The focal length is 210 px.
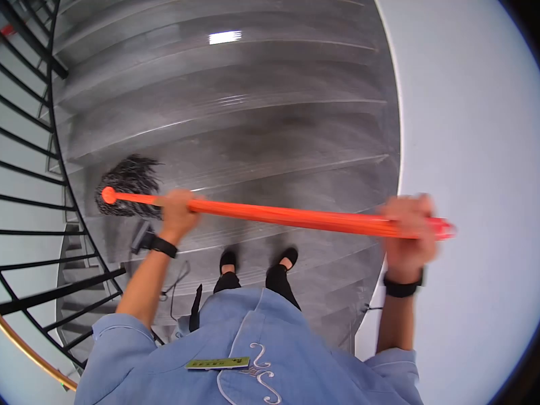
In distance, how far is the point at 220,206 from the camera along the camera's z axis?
34.9cm

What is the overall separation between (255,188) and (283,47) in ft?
2.220

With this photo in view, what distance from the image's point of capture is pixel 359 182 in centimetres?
115.1

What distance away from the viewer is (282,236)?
1132 millimetres

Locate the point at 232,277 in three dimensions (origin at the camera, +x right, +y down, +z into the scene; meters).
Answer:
(-0.191, 0.395, 1.022)

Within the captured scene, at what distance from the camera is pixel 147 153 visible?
842 mm

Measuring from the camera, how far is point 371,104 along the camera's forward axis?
36.34 inches

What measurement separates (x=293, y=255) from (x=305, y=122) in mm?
720

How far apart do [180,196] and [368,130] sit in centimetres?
101.4

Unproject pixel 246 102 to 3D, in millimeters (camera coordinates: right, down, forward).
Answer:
(-94, -434, 824)

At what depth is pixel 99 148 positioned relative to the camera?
2.324ft

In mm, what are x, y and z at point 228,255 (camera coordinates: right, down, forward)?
(-229, 300, 1135)

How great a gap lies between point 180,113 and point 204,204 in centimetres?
63.3

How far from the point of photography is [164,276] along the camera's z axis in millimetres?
338

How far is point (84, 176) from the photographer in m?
0.734

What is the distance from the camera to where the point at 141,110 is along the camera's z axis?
28.60 inches

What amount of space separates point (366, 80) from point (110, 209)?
56.24 inches
